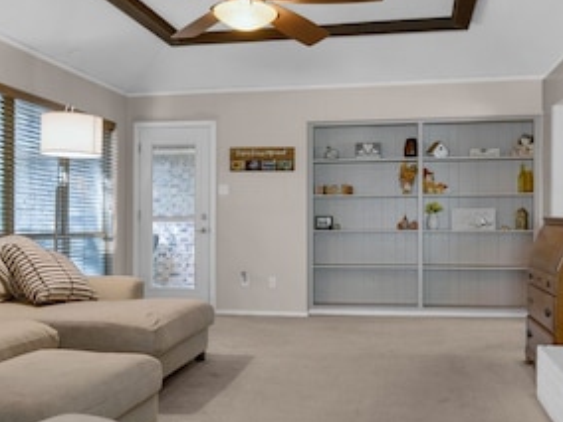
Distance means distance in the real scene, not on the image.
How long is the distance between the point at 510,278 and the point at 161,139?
4004 millimetres

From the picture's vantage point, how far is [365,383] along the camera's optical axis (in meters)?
3.83

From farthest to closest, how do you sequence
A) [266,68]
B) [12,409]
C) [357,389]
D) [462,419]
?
[266,68]
[357,389]
[462,419]
[12,409]

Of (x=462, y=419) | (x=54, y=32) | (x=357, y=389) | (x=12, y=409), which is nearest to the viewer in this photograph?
(x=12, y=409)

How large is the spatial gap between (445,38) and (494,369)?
299cm

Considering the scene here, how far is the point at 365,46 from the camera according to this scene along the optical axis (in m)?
6.00

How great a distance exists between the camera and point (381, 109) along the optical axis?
670cm

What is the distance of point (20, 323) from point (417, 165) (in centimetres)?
464

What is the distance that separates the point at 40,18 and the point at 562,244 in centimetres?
392

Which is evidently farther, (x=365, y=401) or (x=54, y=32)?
(x=54, y=32)

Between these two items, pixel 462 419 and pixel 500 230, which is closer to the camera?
pixel 462 419

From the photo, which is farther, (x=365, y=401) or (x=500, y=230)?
(x=500, y=230)

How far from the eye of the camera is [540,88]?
6458mm

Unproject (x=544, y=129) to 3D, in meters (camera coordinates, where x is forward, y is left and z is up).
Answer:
(6.34, -2.53, 0.77)

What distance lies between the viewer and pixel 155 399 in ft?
9.09

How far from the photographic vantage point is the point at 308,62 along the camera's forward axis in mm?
6353

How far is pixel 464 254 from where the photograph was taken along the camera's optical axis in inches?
273

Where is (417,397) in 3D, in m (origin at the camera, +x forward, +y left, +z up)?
(3.52, -0.74, -1.03)

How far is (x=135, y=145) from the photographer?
7.09 m

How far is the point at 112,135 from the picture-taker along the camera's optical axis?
6.79 metres

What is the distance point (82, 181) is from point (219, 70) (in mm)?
1721

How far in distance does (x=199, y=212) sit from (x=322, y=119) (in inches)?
64.0

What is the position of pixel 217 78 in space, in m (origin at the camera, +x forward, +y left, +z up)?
(6.71, 0.65, 1.33)
